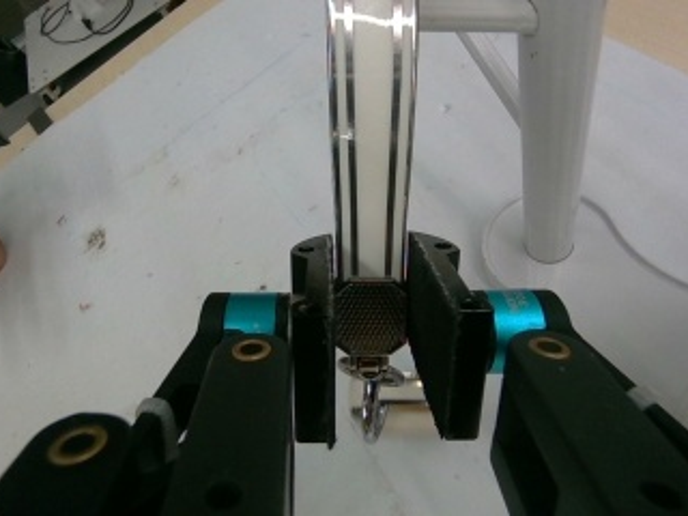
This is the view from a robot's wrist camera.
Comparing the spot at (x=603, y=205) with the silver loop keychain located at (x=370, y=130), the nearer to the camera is the silver loop keychain located at (x=370, y=130).
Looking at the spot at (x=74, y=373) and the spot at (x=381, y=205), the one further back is the spot at (x=74, y=373).
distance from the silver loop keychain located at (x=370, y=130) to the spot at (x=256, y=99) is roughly 11.9 inches
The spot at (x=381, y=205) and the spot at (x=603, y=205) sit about 7.4 inches from each other.
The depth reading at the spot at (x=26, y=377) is 11.7 inches.
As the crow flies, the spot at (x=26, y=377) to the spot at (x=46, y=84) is 76.6 inches.
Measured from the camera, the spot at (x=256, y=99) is 13.9 inches away.
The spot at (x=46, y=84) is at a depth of 70.6 inches.
